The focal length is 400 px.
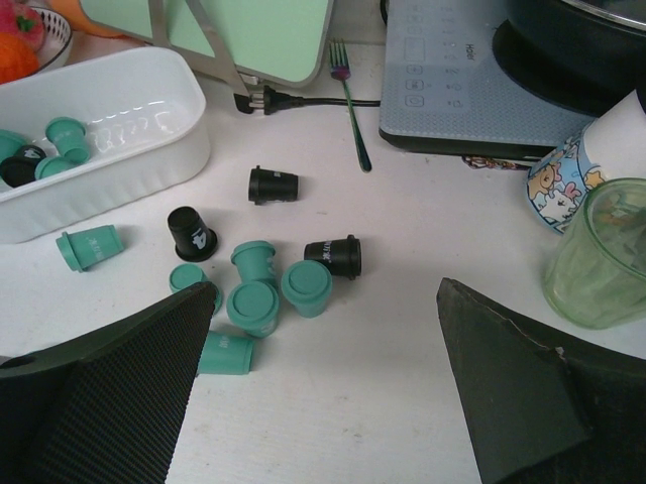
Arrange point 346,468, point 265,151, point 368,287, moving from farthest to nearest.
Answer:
1. point 265,151
2. point 368,287
3. point 346,468

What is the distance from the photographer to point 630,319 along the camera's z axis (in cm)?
27.0

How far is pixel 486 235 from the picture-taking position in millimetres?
348

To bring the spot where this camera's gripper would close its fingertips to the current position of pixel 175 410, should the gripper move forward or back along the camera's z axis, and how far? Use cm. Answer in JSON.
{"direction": "back", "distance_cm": 3.3}

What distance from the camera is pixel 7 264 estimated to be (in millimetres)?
345

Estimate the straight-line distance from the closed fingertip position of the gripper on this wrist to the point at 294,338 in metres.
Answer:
0.162

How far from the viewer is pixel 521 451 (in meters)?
0.087

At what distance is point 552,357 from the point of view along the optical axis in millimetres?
76

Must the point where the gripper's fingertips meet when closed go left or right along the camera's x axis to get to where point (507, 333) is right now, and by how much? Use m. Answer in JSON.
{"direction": "right", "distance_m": 0.048}

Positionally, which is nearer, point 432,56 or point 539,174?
point 539,174

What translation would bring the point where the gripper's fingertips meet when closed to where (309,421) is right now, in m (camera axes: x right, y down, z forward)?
(-0.006, 0.103, 0.119)

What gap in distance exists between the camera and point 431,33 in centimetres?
44.3

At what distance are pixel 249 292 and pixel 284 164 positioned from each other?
0.170 metres

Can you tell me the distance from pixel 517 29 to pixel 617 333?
0.921 feet

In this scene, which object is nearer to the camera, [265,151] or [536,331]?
[536,331]

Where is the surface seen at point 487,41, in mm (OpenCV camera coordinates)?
(177, -223, 431)

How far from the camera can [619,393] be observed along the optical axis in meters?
0.057

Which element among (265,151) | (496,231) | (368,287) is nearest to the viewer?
(368,287)

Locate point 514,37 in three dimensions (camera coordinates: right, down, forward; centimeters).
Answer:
(19.4, -21.3, 40.3)

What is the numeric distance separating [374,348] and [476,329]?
0.628 feet

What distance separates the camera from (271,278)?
0.996 feet

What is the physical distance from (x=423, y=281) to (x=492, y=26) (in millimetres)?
324

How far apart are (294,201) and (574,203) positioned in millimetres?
233

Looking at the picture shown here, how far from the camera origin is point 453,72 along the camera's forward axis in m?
0.402

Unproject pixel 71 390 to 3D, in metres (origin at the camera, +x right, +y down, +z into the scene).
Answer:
(-0.046, 0.026, 0.070)

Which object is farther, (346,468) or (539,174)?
(539,174)

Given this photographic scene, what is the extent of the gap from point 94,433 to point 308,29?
378 millimetres
